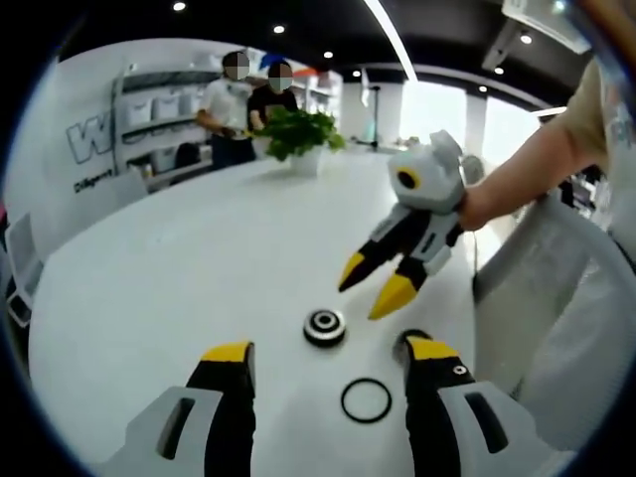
pixel (x=384, y=141) distance from viewpoint	4.61 meters
pixel (x=373, y=79) vs pixel (x=171, y=182) nearer	pixel (x=171, y=182)
pixel (x=186, y=196) depth from viewpoint	0.65 meters
pixel (x=384, y=141) to pixel (x=410, y=345) straight line	5.39 meters
pixel (x=177, y=139) camera distance	1.83 meters
pixel (x=410, y=345) z-depth	0.10 meters
